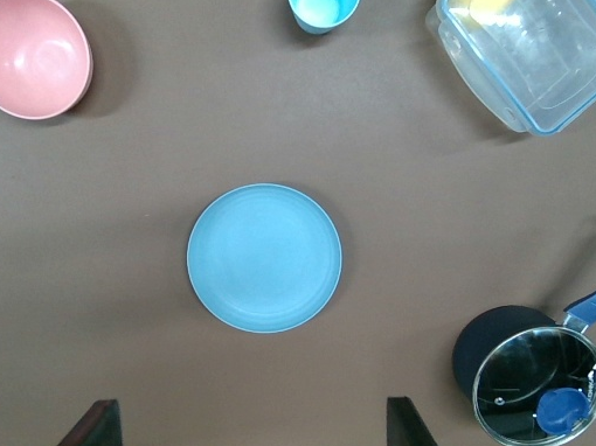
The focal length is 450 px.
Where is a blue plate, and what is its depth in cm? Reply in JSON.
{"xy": [263, 252], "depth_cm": 60.7}
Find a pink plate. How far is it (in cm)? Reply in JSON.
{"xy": [29, 62], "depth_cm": 54.0}
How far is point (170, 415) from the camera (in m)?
0.66
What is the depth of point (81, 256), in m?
0.61
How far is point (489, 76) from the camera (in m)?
0.51
